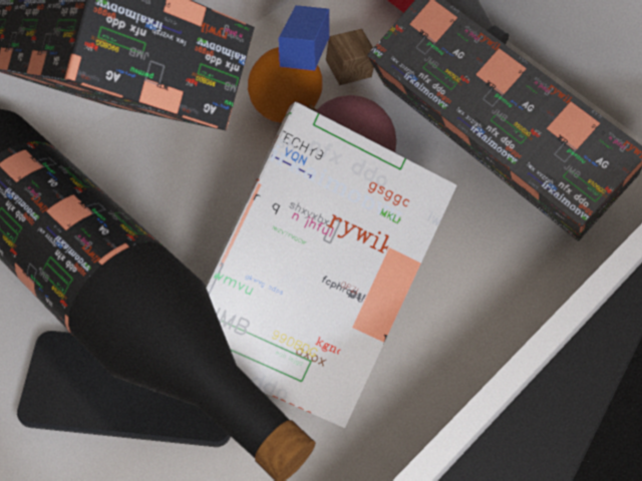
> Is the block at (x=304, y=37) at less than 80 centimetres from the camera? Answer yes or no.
Yes.
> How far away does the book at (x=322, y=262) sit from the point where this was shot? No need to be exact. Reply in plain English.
55 centimetres or so.
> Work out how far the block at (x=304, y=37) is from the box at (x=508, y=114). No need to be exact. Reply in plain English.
They're about 16 centimetres apart.
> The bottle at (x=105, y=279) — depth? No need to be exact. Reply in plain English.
Looks like 47 centimetres.
